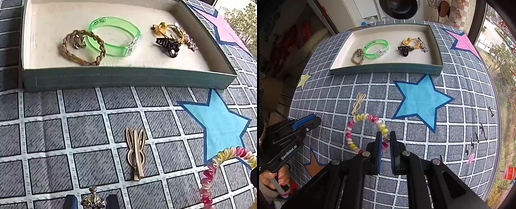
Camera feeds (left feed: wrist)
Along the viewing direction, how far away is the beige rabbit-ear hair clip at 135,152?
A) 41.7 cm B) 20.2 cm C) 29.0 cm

B

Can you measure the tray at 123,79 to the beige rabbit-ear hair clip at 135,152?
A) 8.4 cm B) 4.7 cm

A

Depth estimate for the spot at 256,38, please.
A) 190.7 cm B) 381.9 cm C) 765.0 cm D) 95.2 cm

A

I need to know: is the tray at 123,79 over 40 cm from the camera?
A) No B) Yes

A

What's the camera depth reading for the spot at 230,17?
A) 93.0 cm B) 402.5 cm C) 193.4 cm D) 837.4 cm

C

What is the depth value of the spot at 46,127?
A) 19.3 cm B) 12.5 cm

A

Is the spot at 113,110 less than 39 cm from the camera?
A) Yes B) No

A

